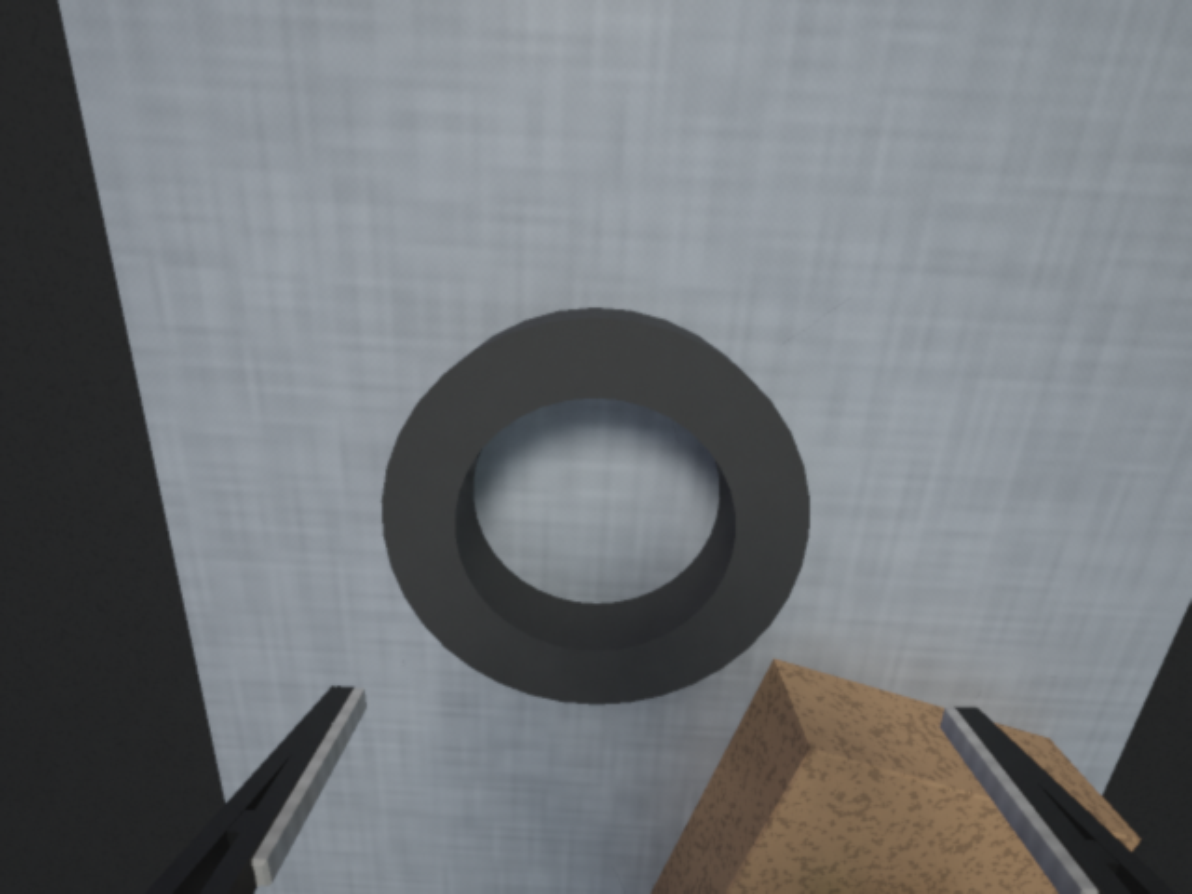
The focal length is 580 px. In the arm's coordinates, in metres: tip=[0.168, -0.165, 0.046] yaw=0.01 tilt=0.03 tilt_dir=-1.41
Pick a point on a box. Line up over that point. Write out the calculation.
Box: pixel (857, 801)
Spot straight below the gripper: (631, 501)
Error right in the picture ≈ 0.066 m
Error up in the picture ≈ -0.076 m
Picture right, in the arm's axes = (cos(yaw), sin(yaw)) = (cos(0.01), sin(0.01)) = (1.000, 0.010)
Picture up, in the arm's axes = (-sin(yaw), cos(yaw)) = (-0.010, 1.000)
Move = error right × picture right + error up × picture up = 0.066 × (1.000, 0.010) + (-0.076) × (-0.010, 1.000) = (0.067, -0.075) m
New position = tip + move = (0.168, -0.165) + (0.067, -0.075) = (0.235, -0.240) m
Distance to move = √(0.067² + (-0.075)²) = 0.101 m
Lined up before the move (within 0.02 m)? 0.101 ≥ 0.02, so no
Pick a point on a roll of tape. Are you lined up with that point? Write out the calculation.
Roll of tape: pixel (585, 634)
Spot straight below the gripper: (631, 501)
Error right in the picture ≈ -0.013 m
Error up in the picture ≈ -0.037 m
Picture right, in the arm's axes = (cos(yaw), sin(yaw)) = (cos(0.01), sin(0.01)) = (1.000, 0.010)
Picture up, in the arm's axes = (-sin(yaw), cos(yaw)) = (-0.010, 1.000)
Move = error right × picture right + error up × picture up = -0.013 × (1.000, 0.010) + (-0.037) × (-0.010, 1.000) = (-0.013, -0.037) m
New position = tip + move = (0.168, -0.165) + (-0.013, -0.037) = (0.155, -0.202) m
Distance to move = √((-0.013)² + (-0.037)²) = 0.039 m
Lined up (within 0.02 m)? 0.039 ≥ 0.02, so no
